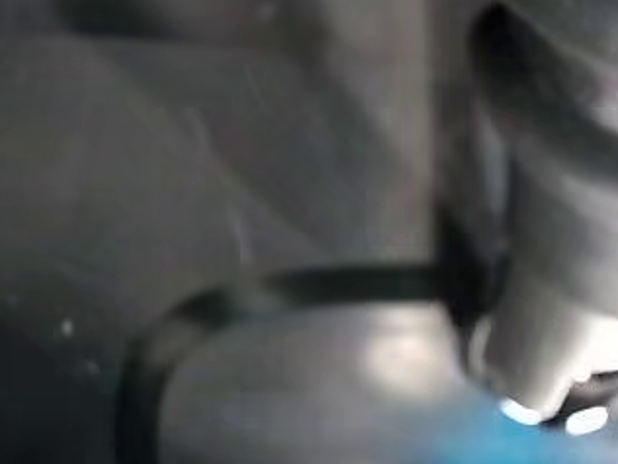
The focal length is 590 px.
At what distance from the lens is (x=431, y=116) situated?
0.358 feet

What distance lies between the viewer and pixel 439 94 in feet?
0.352

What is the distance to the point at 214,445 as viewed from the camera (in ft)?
0.443

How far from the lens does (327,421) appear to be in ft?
0.427
